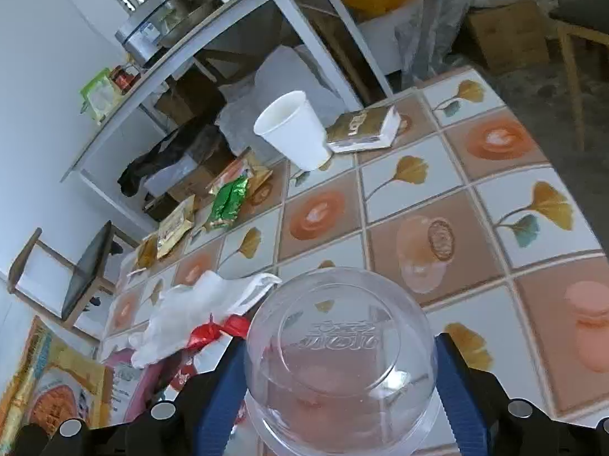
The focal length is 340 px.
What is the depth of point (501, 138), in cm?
28.4
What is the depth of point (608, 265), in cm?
18.5
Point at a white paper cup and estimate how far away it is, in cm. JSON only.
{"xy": [294, 127], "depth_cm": 35.6}
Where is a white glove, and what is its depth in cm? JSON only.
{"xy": [191, 310], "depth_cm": 29.5}
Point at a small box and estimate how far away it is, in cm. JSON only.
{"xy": [364, 127], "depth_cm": 35.8}
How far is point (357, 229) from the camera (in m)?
0.310
